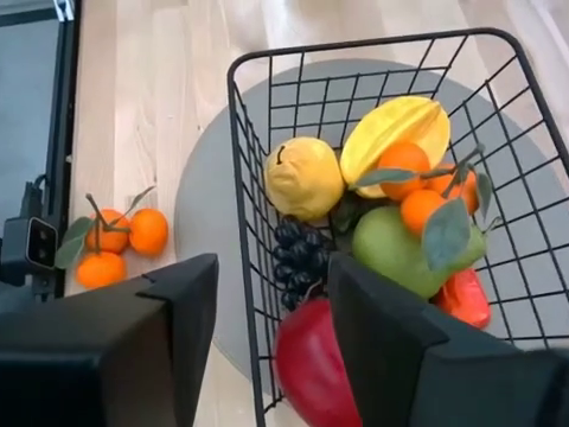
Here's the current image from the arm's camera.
Query: Distance the end effector must still advance to draw even with the green pear? Answer in cm. Just the number.
Result: 15.8
Query: Distance the end effector must still advance to draw even with the starfruit? Answer in cm. Just the number.
Result: 22.1
Query: Distance the end effector must still advance to draw even with the yellow lemon? Answer in cm. Just the number.
Result: 20.1
Query: Distance the end effector must still advance to draw even with the red apple? Answer in cm. Just the number.
Result: 7.0
Query: quick check: the green pear left or right of the tool tip
Result: right
